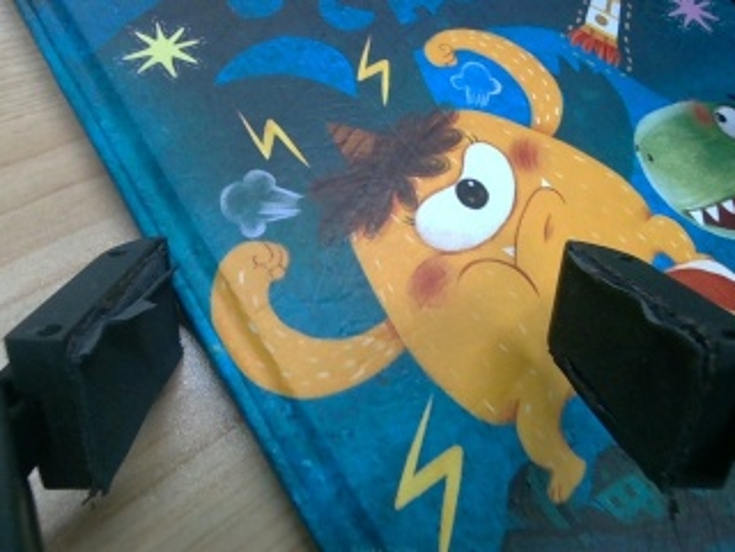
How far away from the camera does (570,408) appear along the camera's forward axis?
0.311 ft

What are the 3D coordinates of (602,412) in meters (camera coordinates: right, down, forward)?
(0.037, 0.021, 0.081)

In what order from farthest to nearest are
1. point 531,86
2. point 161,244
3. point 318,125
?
1. point 531,86
2. point 318,125
3. point 161,244

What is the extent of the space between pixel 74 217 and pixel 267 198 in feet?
0.147

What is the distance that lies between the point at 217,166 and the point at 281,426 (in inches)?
2.05

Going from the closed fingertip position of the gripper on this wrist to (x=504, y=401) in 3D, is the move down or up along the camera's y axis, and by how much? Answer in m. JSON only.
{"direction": "down", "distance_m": 0.021}

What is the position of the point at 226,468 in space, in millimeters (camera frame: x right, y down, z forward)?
(-27, 37, 93)

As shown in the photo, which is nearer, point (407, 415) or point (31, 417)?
point (31, 417)

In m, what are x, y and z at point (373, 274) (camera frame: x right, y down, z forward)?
(0.001, 0.000, 0.098)

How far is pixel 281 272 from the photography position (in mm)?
93

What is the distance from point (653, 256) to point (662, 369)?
5.7 centimetres

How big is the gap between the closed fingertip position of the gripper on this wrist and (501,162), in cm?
4.1

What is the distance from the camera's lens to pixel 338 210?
0.101 m

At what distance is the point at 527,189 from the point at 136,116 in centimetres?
8.6

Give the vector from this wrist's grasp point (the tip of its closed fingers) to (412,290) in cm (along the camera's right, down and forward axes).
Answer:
(0.7, 0.1, -1.4)

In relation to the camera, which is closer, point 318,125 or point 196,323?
point 196,323

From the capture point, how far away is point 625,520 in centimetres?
8.8

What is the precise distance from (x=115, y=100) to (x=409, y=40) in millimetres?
76

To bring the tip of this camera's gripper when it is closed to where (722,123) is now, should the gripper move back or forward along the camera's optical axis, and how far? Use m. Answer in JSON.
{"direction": "forward", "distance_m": 0.044}

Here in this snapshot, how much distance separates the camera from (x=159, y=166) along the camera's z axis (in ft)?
0.313

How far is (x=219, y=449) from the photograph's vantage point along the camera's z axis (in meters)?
0.094

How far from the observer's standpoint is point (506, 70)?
0.138 metres

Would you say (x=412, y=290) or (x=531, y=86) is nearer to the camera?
(x=412, y=290)

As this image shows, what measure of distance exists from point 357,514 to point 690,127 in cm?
14.3

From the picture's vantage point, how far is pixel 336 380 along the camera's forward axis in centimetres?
8.9

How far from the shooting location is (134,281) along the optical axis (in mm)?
75

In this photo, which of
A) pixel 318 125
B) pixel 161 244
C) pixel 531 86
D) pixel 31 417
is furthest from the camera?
pixel 531 86
